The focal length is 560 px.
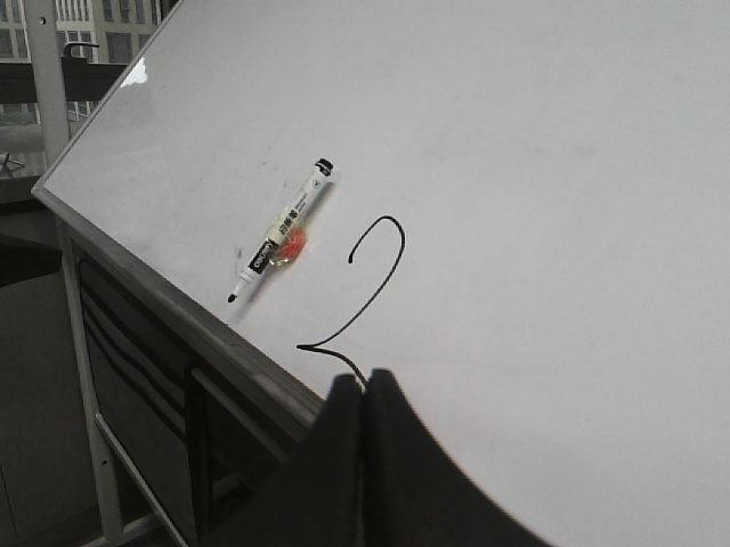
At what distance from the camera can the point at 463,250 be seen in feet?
1.172

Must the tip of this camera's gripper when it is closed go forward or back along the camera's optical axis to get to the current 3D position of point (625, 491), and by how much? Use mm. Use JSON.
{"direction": "forward", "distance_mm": 128}

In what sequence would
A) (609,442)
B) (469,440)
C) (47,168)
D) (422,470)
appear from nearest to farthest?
(422,470), (609,442), (469,440), (47,168)

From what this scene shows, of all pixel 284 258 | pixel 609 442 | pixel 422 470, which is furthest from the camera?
pixel 284 258

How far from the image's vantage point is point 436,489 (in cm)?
7.2

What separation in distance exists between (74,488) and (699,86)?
4.134 ft

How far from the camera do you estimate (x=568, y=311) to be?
0.299m

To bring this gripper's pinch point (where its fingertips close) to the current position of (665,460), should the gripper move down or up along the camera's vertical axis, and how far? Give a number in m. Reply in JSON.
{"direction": "down", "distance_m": 0.054}

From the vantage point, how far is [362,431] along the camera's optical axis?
0.089 metres

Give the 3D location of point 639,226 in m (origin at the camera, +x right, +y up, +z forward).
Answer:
(0.144, 0.019, 0.300)

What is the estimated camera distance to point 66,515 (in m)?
1.152

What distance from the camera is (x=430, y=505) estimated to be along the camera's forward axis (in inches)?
2.69

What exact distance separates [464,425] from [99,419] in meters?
0.929

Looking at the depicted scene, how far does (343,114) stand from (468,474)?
1.089 ft

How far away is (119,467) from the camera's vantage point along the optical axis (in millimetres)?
1144

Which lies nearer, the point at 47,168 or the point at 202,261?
the point at 202,261

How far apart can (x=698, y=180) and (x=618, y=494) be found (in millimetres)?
164

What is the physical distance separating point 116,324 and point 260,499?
0.787 metres

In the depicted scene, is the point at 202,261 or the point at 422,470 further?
the point at 202,261

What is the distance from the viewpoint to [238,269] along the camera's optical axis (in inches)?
18.88

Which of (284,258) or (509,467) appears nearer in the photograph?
(509,467)

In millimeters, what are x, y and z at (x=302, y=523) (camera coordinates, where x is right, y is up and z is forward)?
(-8, -30, 64)

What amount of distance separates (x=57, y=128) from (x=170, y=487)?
55.1cm

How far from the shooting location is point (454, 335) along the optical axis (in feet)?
1.086

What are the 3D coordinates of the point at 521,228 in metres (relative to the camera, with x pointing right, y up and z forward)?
(0.093, 0.020, 0.341)

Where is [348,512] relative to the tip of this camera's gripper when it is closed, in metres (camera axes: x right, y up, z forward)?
(-0.003, 0.002, -0.050)

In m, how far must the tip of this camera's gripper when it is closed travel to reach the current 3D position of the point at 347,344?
0.258
